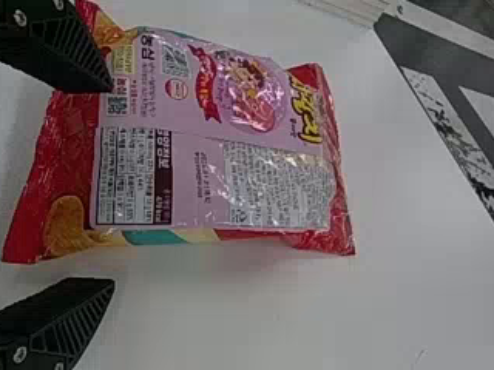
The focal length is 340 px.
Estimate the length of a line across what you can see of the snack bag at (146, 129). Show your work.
Real size ~ 22.2 cm
Opposite edges: (40, 133), (335, 124)
Apparent size = sqrt((335 - 40)**2 + (133 - 124)**2) = 295 px
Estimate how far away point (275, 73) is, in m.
0.26
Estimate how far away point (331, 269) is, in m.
0.26
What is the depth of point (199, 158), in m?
0.20
